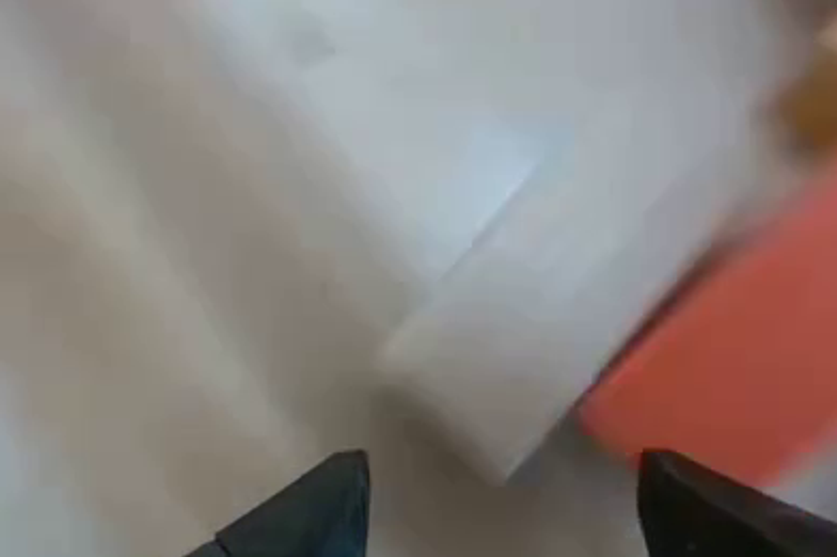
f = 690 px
[request] How much space is there between your fingertips and the red block at (780,327)?
[reply] 4.9 cm
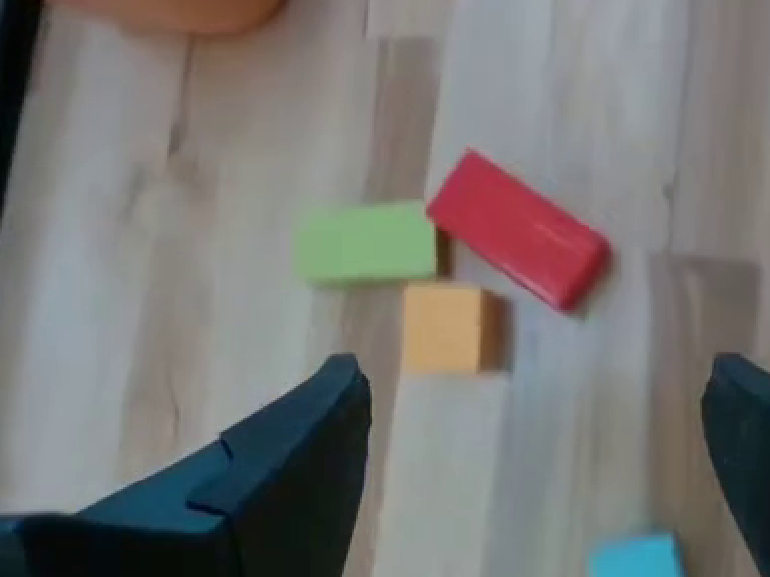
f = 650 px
[request] How much space is there between your fingertips and the green block at (365,243)?
[reply] 15.8 cm
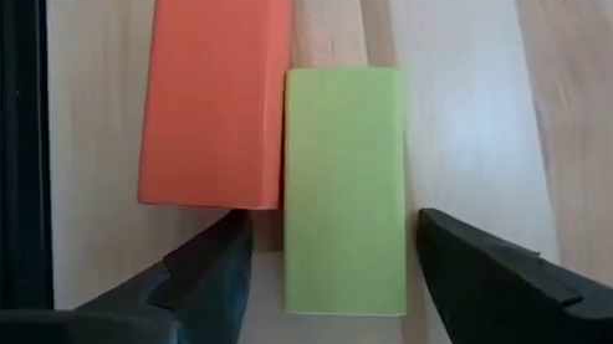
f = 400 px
[request] How much space is there between your fingertips and the orange block at (213,73)?
[reply] 5.3 cm
